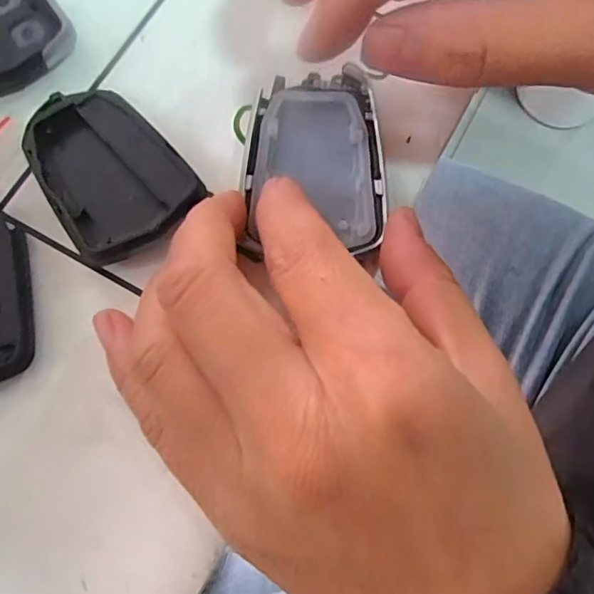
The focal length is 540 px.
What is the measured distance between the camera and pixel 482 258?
39.5 centimetres

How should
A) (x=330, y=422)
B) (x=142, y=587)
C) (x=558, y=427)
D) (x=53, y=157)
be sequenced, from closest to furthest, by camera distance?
(x=330, y=422) → (x=142, y=587) → (x=53, y=157) → (x=558, y=427)

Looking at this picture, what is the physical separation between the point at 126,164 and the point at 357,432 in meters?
0.108

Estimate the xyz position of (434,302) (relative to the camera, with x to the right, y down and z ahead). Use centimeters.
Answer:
(3.4, 0.1, 13.5)

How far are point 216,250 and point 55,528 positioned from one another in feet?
0.275

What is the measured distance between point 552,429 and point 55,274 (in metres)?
0.237

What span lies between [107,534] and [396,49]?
0.459 ft

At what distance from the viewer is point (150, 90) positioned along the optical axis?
0.169 meters

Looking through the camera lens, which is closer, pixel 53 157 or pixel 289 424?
pixel 289 424

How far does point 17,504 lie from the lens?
13.7 centimetres

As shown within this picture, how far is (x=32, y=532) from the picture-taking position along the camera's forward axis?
13.6cm

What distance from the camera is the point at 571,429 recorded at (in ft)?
0.853

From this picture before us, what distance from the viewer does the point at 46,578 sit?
5.25 inches

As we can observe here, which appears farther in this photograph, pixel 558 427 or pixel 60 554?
pixel 558 427

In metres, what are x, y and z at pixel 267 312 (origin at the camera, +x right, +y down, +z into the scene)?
(-0.006, 0.003, 0.115)

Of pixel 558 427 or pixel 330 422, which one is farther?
pixel 558 427

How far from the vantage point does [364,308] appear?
0.346ft

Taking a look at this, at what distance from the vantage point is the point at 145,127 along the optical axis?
0.533ft

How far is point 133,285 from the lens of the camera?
154 millimetres

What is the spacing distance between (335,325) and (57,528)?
3.62 inches

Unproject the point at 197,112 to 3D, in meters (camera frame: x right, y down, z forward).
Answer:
(-0.031, -0.058, 0.168)

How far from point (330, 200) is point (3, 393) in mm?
104

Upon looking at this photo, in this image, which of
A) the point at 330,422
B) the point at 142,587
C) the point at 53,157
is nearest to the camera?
the point at 330,422
